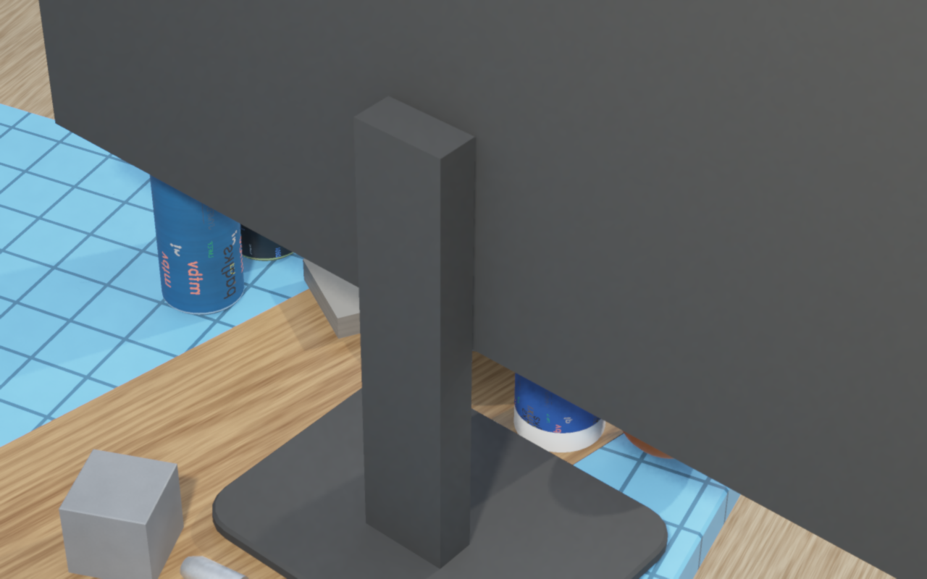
Tell me how far into the scene the block located at <122, 517> sits, measured from the camera. I need it in centimetres. Spell it out. One hundred ten centimetres
Estimate depth: the spot at pixel <397, 328>. I need it in centimetres. Spell it out. One hundred five centimetres
What's the distance from my viewpoint to the spot at pixel <474, 367> in centimetres? Spell it out. One hundred twenty-eight centimetres
What is the depth value of the spot at pixel <754, 373> in centimetres? Spell it out. Ninety-three centimetres
Give me the direct distance from the spot at pixel <397, 328> to the block located at <122, 517>. I need it in centimetres. Spell it out. Nineteen centimetres
Give an estimate of the distance between the spot at pixel <116, 144> and the spot at pixel <754, 373>. I need it in centimetres. Spell it out. Forty-four centimetres
distance the spot at pixel <431, 386> and the spot at pixel <474, 367>
I need it in centimetres. Spell it out. Twenty-three centimetres
Estimate depth: the spot at pixel <505, 79>. I need it in centimetres. Spell it out. Ninety-five centimetres
